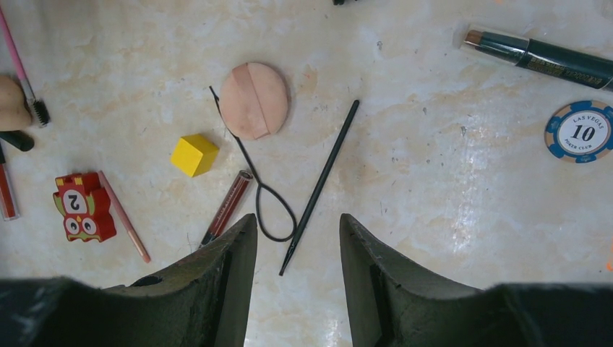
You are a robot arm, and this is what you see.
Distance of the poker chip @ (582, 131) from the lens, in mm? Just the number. 199
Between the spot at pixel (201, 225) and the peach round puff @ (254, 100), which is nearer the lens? peach round puff @ (254, 100)
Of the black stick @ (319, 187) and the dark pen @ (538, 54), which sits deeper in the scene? black stick
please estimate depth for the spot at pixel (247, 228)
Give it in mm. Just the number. 120
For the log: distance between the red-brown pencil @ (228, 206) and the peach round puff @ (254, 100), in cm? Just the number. 9.6
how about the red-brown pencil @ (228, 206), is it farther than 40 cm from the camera No.
